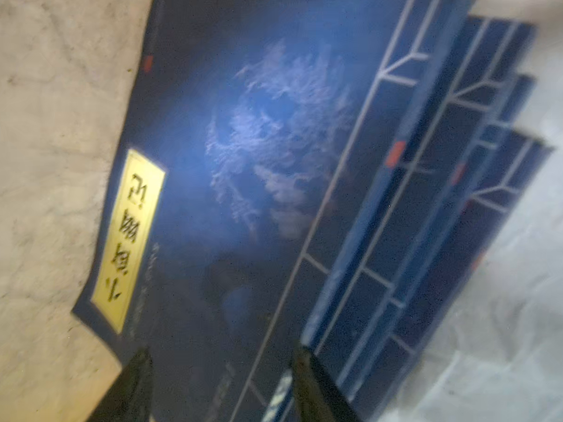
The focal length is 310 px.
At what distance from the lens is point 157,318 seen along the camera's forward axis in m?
0.15

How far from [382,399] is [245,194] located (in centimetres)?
8.9

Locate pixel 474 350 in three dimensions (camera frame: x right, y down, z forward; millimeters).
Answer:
(63, 44, 123)

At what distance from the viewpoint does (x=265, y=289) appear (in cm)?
11.9

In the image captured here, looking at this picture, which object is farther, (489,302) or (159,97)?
(159,97)

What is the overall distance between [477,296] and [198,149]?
11.5 centimetres

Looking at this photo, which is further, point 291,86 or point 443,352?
point 443,352

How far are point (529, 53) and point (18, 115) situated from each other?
20.7 centimetres

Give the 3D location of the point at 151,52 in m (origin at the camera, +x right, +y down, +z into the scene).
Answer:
(-0.068, -0.077, 0.150)

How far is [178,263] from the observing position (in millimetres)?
143

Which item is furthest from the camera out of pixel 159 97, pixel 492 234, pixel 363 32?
pixel 159 97

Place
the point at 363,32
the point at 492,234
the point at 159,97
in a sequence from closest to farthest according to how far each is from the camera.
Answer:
1. the point at 363,32
2. the point at 492,234
3. the point at 159,97

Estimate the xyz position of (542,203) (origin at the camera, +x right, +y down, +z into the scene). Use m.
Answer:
(0.075, -0.003, 0.109)

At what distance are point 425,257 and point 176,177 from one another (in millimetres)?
104

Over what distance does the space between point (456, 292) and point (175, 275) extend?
11.3 centimetres

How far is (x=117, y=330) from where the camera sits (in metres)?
0.17

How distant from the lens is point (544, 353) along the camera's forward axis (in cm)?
11.1

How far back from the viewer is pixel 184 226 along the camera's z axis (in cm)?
14.0

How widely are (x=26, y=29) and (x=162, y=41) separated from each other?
0.07 metres

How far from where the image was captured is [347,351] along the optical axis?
11.7 centimetres

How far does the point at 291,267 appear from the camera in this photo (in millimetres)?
114

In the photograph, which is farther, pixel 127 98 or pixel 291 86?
pixel 127 98

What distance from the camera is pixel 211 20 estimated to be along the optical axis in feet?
0.42
